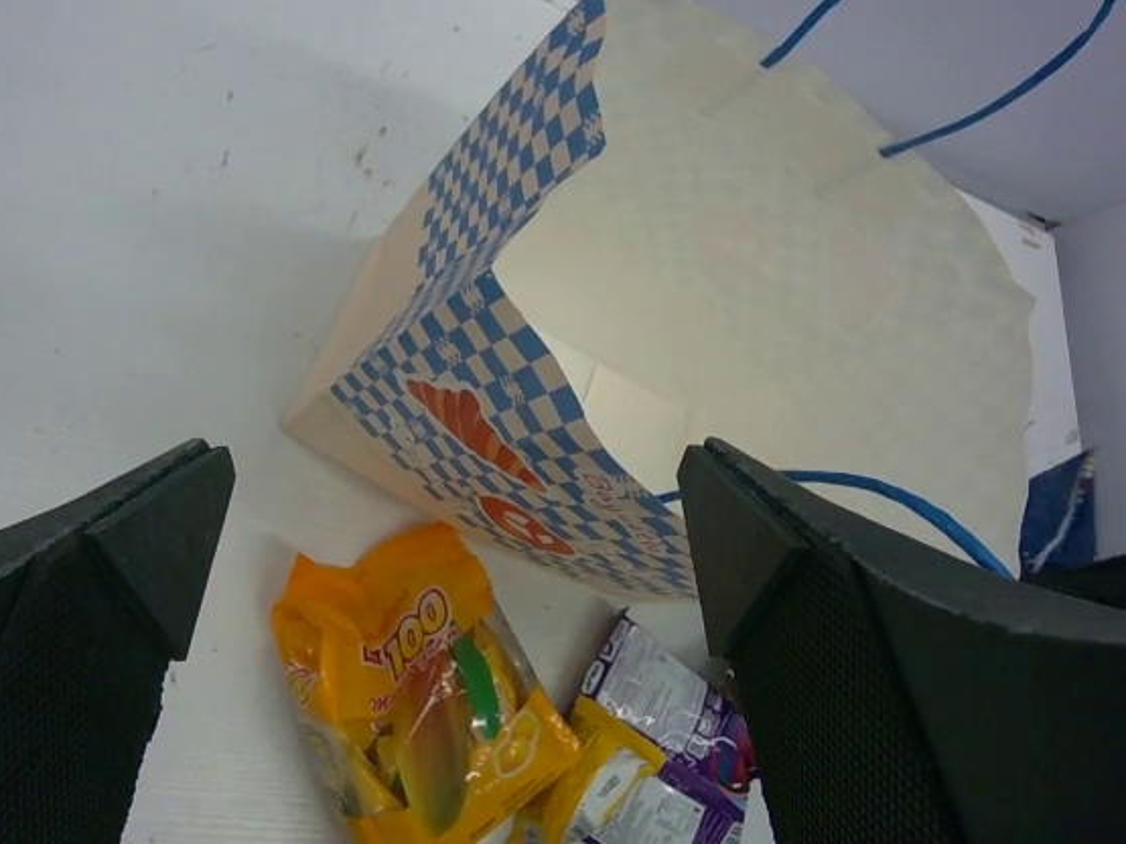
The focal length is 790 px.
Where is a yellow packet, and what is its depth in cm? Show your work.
Pixel: (433, 727)
Edges: (309, 741), (510, 631)
Size in the image = √((510 - 309)² + (741 - 631)²) = 229 px
Real size ≈ 12.0 cm
Depth = focal length · real size / size in the image = 790 · 12.0 / 229 = 41.4 cm
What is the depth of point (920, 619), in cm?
7.1
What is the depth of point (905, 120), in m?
0.802
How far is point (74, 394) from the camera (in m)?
0.442
